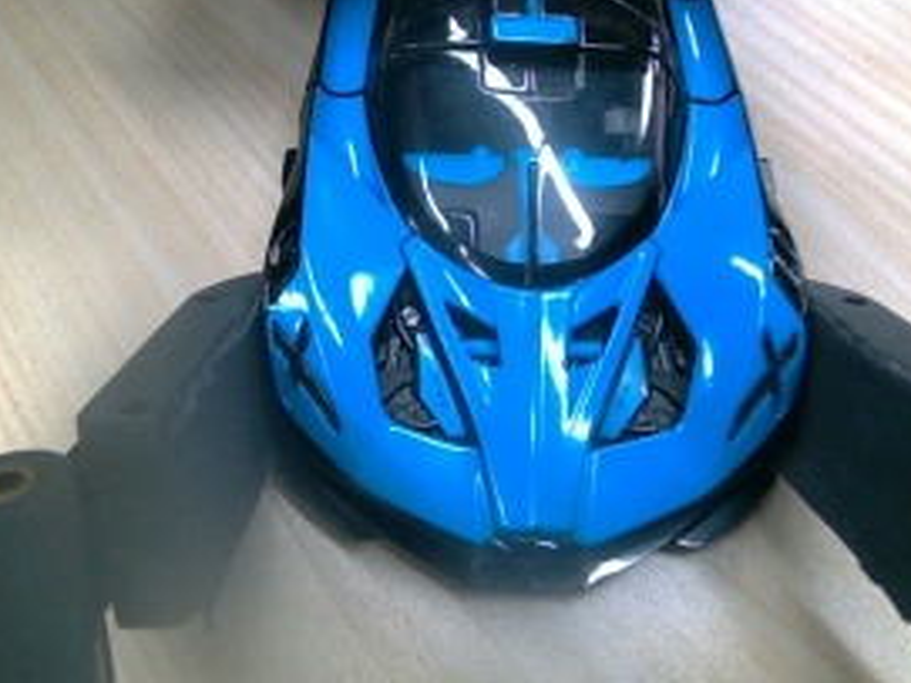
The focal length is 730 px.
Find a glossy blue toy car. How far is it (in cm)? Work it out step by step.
Location: (532, 284)
Opposite edges: (267, 267), (780, 223)
Span in pixels = sqrt((780 - 267)^2 + (267 - 223)^2) = 515 px
True span: about 5.7 cm
Depth = focal length * true span / span in pixels = 730 * 5.7 / 515 = 8.1 cm
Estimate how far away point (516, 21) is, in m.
0.086
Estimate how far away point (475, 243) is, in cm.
7.9
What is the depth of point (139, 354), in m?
0.071
